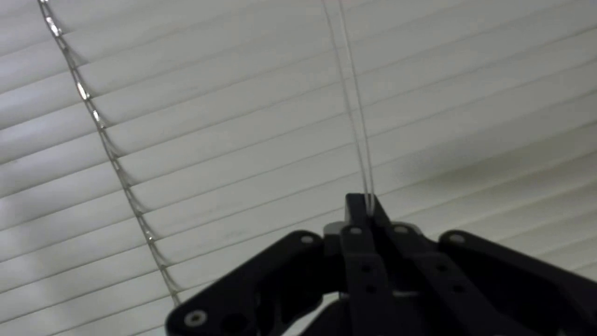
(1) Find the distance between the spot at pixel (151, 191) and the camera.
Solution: 215 millimetres.
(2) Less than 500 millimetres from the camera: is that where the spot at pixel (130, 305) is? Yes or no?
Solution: Yes.
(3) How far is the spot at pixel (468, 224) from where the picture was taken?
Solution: 229 millimetres.
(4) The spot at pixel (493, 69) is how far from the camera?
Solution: 213 millimetres.
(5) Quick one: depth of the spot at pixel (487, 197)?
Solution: 226 millimetres.
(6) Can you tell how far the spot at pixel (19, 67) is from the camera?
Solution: 202 millimetres.
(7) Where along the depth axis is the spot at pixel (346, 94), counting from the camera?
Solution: 211 millimetres.
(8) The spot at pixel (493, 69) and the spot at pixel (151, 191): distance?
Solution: 226 millimetres.
